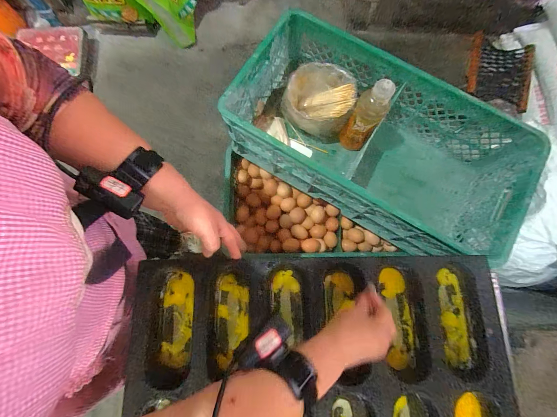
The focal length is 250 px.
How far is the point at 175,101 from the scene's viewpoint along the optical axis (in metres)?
1.435

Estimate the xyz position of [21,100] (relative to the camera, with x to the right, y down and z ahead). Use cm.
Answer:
(-25.5, -10.7, 24.6)

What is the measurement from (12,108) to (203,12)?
1.756 meters

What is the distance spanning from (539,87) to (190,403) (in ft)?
5.417

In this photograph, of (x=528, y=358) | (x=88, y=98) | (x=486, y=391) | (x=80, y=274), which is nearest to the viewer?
(x=80, y=274)

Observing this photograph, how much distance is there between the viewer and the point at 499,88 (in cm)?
105.2

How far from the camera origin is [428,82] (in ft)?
1.846

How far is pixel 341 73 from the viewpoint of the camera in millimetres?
636

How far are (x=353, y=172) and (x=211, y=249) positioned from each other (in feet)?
1.576

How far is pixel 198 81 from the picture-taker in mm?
1410

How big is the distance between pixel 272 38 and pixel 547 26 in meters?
1.329

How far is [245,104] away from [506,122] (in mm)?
598

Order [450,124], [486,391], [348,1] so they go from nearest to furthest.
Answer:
[486,391] < [450,124] < [348,1]

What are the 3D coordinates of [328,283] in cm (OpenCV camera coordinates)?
(9.0, 13.5, 44.7)

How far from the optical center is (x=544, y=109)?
107.6 centimetres

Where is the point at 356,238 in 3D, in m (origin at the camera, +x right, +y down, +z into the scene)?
(0.224, 0.085, 0.715)

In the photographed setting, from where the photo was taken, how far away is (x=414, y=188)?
2.267ft

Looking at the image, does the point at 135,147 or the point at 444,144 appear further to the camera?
the point at 444,144

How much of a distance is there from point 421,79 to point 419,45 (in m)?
1.340

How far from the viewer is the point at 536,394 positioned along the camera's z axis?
0.456 metres

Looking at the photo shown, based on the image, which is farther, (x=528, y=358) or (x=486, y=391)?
(x=528, y=358)

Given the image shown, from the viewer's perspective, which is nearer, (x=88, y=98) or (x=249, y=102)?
(x=88, y=98)

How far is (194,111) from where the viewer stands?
1428 mm
